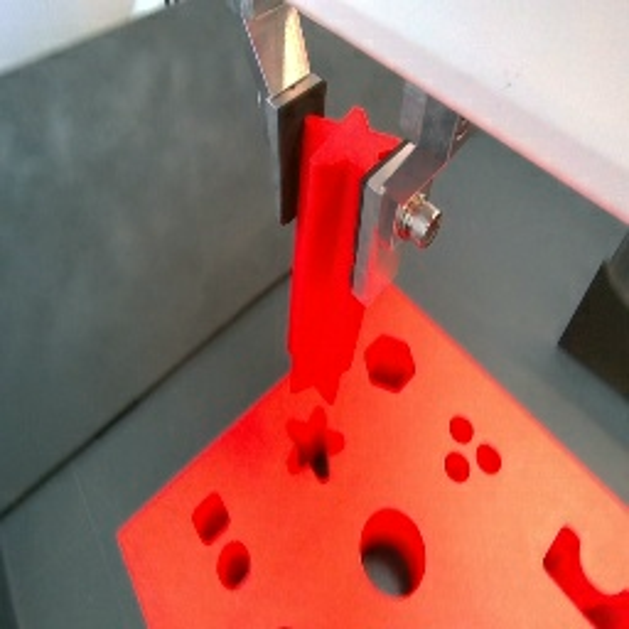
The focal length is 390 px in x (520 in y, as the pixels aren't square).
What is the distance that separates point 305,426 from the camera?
256 millimetres

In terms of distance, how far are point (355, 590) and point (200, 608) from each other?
82 mm

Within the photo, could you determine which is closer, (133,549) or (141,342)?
(133,549)

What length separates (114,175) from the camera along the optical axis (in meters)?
0.313

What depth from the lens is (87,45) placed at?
0.998 ft

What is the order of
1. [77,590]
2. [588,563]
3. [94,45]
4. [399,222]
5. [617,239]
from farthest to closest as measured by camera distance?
[617,239] → [94,45] → [77,590] → [588,563] → [399,222]

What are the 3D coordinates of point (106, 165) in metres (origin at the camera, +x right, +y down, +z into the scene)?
(-0.162, -0.092, 0.310)

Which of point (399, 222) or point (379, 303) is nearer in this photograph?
point (399, 222)

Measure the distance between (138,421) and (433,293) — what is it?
0.279 metres

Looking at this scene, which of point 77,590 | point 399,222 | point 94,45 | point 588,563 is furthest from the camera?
point 94,45

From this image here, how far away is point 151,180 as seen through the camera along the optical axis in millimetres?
325

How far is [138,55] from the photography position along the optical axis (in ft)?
1.051

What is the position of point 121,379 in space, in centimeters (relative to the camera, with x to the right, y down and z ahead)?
(-15.3, 3.9, 31.6)

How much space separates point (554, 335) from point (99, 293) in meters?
0.389

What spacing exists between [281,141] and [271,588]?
6.76 inches

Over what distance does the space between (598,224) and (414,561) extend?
35.3 cm

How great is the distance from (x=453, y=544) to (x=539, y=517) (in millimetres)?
52

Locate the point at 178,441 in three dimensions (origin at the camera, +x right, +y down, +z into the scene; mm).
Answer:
(-103, 74, 307)

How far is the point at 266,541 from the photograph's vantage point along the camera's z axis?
8.57 inches

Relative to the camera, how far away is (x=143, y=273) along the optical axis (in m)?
0.324

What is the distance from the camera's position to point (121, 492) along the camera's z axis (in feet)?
0.945

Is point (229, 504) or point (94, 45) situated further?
point (94, 45)

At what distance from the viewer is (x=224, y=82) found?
0.353 metres
